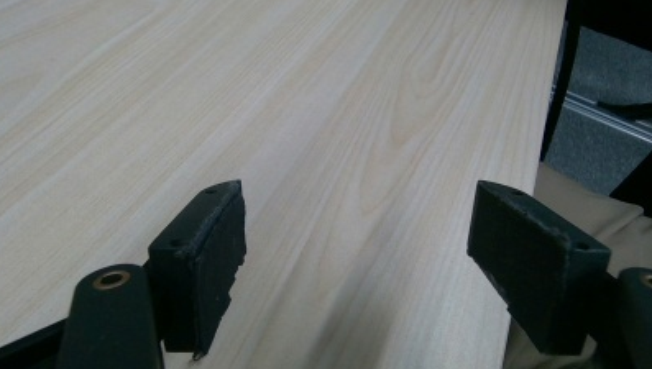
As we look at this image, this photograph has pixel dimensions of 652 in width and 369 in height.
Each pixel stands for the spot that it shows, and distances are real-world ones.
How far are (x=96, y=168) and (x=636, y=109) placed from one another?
1.479 metres

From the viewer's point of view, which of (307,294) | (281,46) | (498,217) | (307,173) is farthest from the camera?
(281,46)

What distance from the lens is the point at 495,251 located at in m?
0.089

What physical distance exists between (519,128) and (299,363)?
162mm

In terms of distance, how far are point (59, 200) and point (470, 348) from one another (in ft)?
0.545

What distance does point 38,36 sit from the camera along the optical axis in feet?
0.604

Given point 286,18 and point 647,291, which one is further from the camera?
point 286,18

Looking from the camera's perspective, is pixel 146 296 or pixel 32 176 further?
pixel 32 176

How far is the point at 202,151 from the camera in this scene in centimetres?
16.0

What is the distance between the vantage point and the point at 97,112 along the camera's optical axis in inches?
6.45

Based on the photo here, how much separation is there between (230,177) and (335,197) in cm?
4.6

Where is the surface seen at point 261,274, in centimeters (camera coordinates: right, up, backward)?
(-2.4, -3.4, -13.4)

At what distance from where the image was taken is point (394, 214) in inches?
6.09

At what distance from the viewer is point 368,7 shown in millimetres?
234

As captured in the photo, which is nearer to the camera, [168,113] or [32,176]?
[32,176]

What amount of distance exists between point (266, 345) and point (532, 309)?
0.084 metres

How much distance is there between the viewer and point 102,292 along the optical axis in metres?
0.062

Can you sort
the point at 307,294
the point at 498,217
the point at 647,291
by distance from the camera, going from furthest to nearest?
the point at 307,294 > the point at 498,217 > the point at 647,291

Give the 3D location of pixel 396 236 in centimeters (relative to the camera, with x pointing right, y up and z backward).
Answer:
(2.9, -2.2, -14.9)

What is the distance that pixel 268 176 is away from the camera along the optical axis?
0.515 ft

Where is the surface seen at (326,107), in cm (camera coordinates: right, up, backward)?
(0.0, 3.9, -18.2)

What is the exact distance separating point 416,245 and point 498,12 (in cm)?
20.0

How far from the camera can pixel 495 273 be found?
8.9 cm
